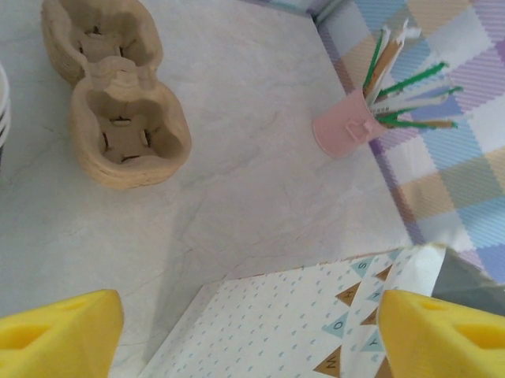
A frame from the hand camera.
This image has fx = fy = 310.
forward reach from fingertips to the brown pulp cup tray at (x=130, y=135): 255mm
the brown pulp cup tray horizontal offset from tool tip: left: 126mm
